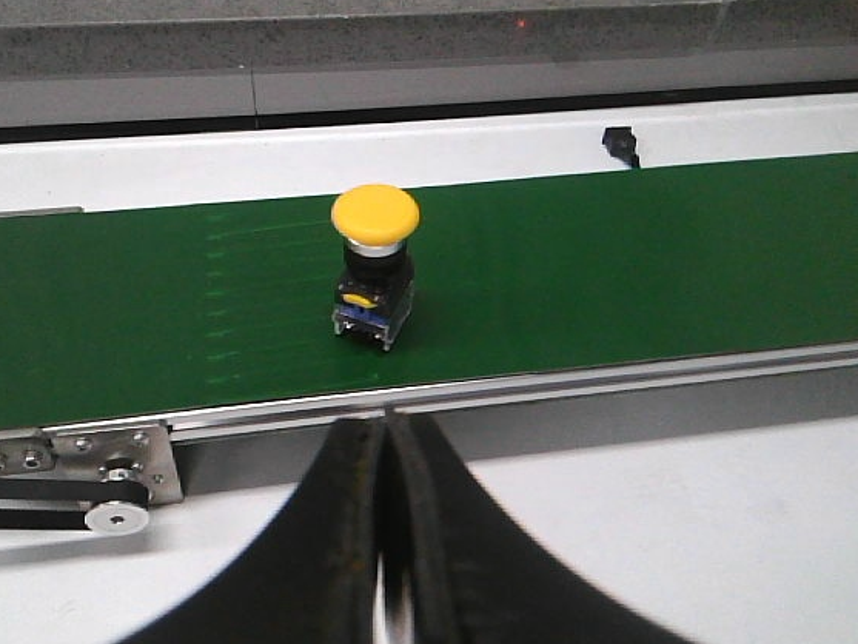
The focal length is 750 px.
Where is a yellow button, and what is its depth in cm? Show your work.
Position in the image: (375, 214)
Edge pixels: (331, 214), (418, 214)
Span in the image = 418 - 331 = 87 px
Actual span ≈ 3.7 cm
Distance from the camera = focal length * actual span / span in the image = 750 * 3.7 / 87 = 31.9 cm
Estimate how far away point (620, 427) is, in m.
0.424
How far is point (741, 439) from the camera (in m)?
0.420
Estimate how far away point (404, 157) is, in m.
0.599
